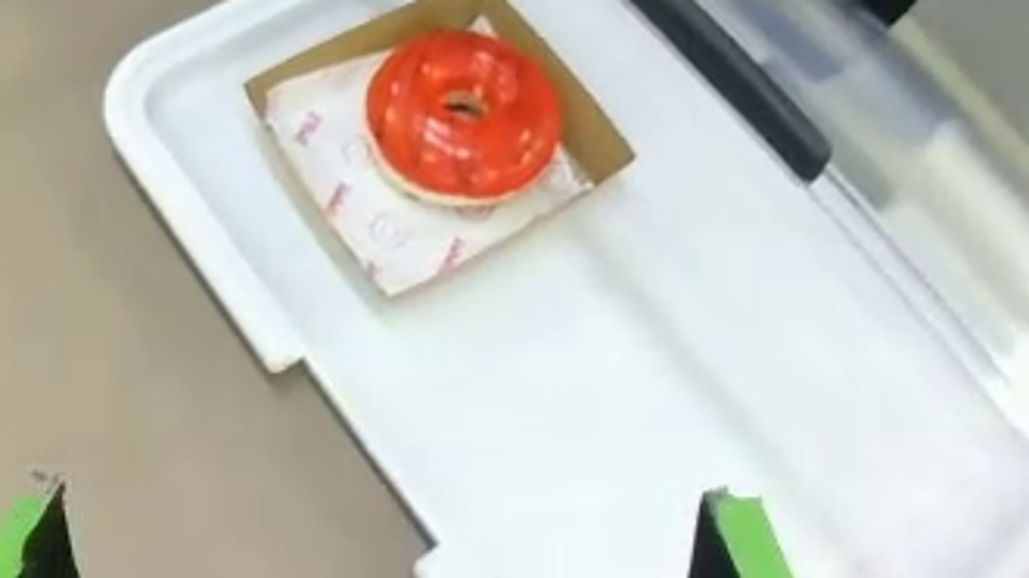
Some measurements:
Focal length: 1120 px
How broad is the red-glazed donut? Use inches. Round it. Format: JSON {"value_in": 4}
